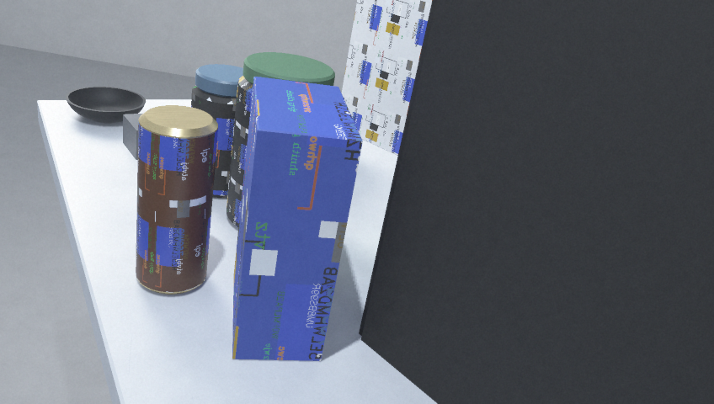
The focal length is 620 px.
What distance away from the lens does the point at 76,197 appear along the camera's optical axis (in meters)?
0.570

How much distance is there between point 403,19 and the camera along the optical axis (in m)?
0.743

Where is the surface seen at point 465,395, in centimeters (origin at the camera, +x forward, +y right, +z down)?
(39.5, 6.9, 12.3)

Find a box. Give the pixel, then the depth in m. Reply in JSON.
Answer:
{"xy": [292, 218], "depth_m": 0.374}

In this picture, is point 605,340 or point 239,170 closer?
point 605,340

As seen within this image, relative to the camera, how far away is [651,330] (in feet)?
0.982

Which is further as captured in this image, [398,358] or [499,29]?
[398,358]

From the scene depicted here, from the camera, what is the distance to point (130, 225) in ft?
1.785

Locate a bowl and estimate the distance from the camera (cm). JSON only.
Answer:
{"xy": [104, 103], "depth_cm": 76.7}

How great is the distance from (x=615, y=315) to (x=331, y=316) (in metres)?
0.226

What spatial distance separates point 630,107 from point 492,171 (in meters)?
0.084

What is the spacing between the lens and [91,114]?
70.1 centimetres

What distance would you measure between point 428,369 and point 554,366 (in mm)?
96

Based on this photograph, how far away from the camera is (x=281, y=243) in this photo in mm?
381

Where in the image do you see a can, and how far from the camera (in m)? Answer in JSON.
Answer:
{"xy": [174, 197], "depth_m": 0.427}

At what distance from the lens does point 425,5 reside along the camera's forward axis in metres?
0.720

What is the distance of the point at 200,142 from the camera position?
1.369 feet

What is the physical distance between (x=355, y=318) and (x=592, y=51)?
27.2cm

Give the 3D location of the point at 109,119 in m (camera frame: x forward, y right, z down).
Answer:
(0.711, -0.283, -0.095)

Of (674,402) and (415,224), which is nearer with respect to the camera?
(674,402)
